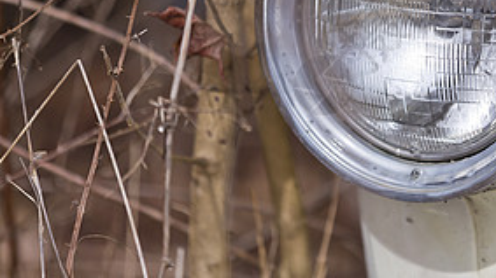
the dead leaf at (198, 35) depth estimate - 121 cm
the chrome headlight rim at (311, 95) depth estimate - 105 cm
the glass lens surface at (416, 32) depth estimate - 100 cm
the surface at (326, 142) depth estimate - 104 cm
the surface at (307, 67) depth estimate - 105 cm
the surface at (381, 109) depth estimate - 103 cm
